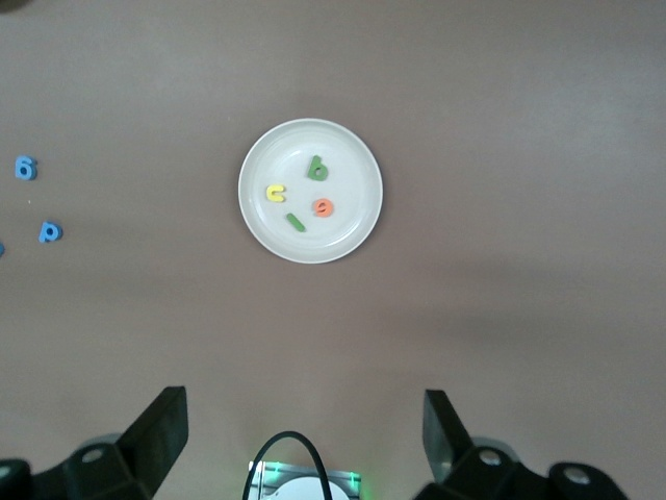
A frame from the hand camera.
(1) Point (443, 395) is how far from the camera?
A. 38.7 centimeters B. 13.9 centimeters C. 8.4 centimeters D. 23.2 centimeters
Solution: B
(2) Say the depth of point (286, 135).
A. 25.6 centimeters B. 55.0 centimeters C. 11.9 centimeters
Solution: B
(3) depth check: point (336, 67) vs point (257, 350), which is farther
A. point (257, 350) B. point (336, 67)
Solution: A
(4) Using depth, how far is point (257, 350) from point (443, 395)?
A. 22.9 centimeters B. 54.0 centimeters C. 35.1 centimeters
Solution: B
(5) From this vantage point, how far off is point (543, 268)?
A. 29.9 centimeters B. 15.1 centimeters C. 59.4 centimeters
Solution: C
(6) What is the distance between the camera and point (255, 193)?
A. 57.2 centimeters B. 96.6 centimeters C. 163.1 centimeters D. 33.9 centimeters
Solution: A
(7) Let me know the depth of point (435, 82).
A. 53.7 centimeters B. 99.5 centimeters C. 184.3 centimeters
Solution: A
